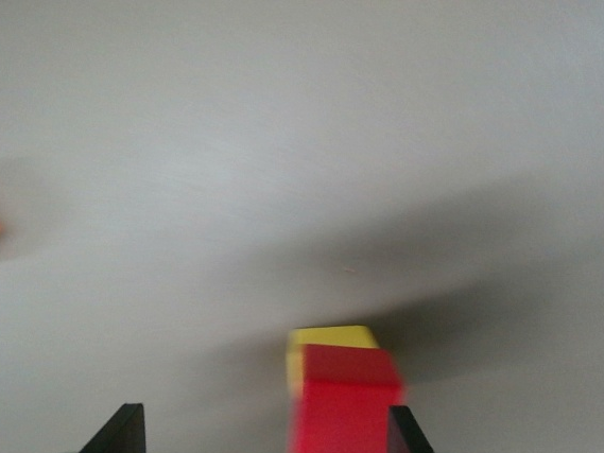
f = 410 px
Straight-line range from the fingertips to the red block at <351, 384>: 5.0 centimetres.
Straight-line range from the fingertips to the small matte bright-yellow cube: 12.0 centimetres.
